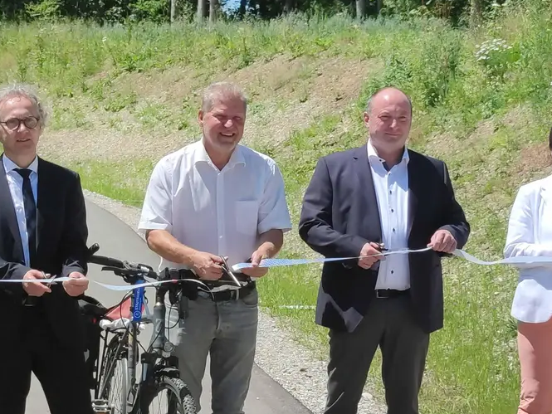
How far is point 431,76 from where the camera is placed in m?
24.2

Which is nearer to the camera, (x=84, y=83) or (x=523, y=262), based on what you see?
(x=523, y=262)

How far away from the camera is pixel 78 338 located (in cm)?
593

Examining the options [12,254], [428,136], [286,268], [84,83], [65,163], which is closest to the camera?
[12,254]

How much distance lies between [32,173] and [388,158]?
2067mm

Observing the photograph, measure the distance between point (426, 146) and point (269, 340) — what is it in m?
10.5

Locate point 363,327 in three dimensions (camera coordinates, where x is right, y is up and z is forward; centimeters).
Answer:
(49, -68, 663)

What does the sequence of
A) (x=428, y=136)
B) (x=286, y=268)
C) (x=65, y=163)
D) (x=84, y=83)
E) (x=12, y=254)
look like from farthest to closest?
1. (x=84, y=83)
2. (x=65, y=163)
3. (x=428, y=136)
4. (x=286, y=268)
5. (x=12, y=254)

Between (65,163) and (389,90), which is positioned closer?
(389,90)

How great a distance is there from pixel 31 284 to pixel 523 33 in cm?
1840

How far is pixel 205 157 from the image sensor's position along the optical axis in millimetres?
6555

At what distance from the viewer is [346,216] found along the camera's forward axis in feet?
22.1

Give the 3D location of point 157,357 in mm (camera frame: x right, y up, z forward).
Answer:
(-630, -804, 6171)

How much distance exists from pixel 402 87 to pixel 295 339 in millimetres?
13432

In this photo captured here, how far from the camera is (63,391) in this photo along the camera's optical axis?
5931mm

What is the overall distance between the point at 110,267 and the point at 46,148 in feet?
93.2

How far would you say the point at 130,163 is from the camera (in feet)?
99.9

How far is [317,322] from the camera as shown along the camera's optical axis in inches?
266

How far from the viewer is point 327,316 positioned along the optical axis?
6.70 meters

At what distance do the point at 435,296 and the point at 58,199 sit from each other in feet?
7.21

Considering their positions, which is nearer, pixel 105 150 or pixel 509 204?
pixel 509 204

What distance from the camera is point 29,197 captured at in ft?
19.4

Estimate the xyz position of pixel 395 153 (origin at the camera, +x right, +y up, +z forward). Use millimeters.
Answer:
(678, 306, 6766)
